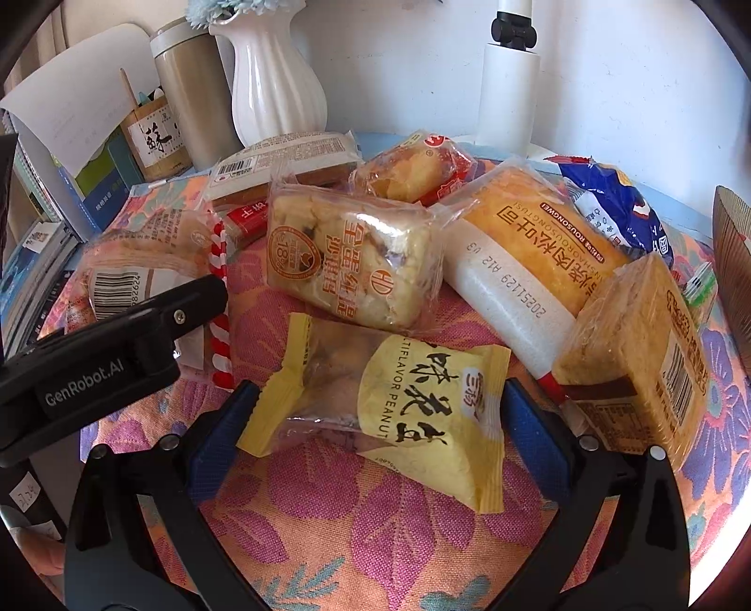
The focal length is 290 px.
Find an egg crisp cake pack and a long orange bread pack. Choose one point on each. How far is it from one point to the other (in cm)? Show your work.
Egg crisp cake pack: at (352, 263), depth ≈ 10.8 cm
Long orange bread pack: at (521, 245), depth ≈ 11.6 cm
Difference across the image ≈ 7.4 cm
Depth difference = 11.6 − 10.8 = 0.8 cm
Total distance = √(difference across the image² + depth difference²) = √(7.4² + 0.8²) = 7.4 cm
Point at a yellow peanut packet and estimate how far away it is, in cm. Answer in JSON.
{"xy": [413, 414], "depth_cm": 8.3}
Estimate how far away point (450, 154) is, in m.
0.14
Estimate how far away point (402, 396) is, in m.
0.09
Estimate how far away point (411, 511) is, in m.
0.08
